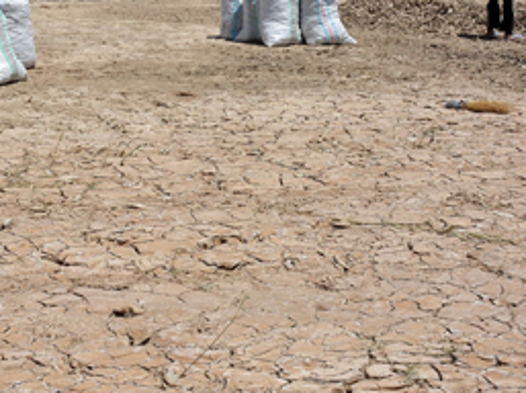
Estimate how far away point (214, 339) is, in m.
3.562
